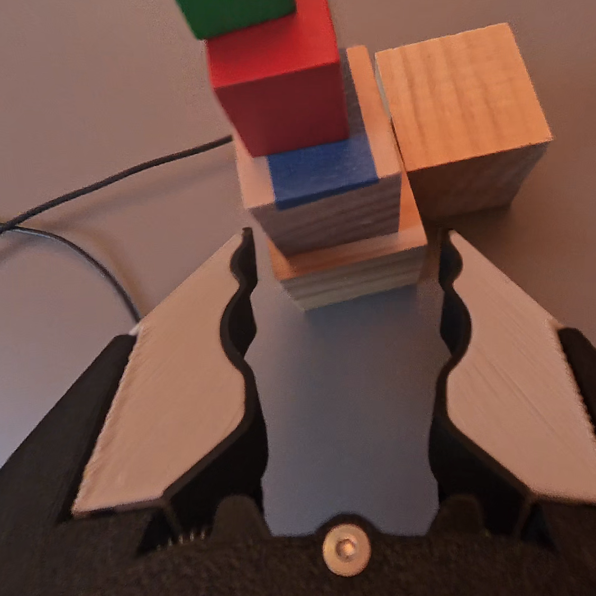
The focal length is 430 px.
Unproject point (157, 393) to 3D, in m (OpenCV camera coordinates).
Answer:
(-0.024, 0.017, 0.082)

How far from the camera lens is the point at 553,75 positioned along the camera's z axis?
18.7cm

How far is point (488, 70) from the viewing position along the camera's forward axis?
0.142 m

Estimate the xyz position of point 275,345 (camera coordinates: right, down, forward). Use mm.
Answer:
(-8, 20, 187)

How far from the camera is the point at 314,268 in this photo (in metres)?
0.136

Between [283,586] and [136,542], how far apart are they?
0.022m

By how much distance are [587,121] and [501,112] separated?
0.259 ft

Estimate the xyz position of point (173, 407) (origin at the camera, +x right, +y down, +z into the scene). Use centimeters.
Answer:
(-2.1, 1.9, 7.9)

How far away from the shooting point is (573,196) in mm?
174

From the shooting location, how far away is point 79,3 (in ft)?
0.826

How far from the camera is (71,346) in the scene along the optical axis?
206mm

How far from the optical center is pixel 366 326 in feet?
0.595

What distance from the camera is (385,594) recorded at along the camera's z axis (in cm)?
4.9

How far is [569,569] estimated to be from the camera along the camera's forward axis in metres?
0.048
